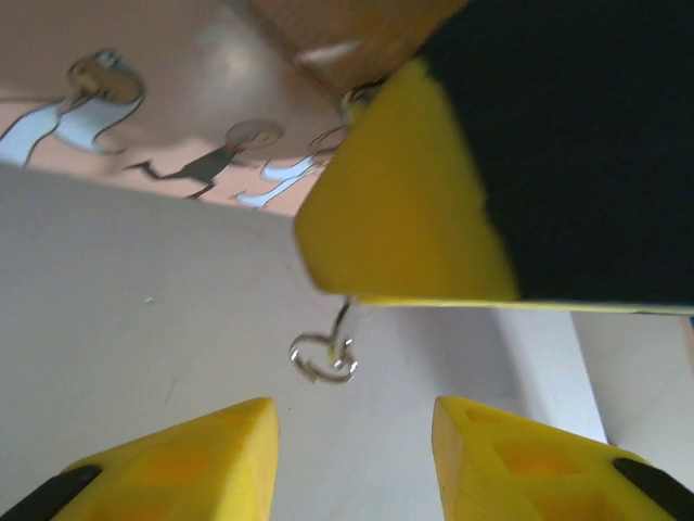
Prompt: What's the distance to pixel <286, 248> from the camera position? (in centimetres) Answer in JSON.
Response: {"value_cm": 17.7}

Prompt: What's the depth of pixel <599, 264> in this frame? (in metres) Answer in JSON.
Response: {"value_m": 0.050}

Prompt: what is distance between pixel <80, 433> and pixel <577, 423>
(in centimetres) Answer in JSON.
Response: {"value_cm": 49.8}

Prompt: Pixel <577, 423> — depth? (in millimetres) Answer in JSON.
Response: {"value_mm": 462}

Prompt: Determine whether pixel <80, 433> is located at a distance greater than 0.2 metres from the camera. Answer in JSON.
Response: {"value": false}

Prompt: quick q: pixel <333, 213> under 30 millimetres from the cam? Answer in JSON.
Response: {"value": false}

